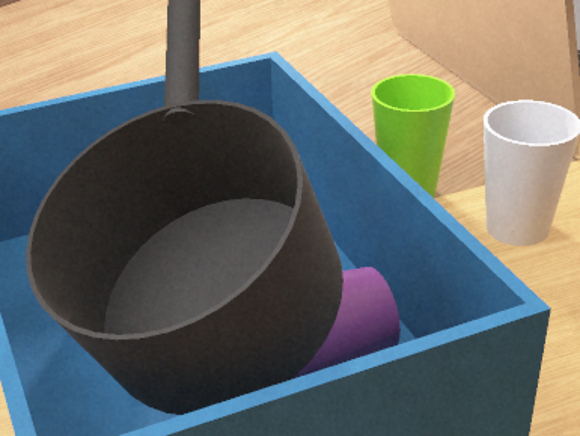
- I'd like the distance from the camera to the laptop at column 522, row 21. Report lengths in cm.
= 87.7
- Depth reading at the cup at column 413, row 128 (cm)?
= 79.3
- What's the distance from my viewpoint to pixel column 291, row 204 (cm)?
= 62.6
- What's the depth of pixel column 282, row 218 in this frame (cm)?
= 62.6
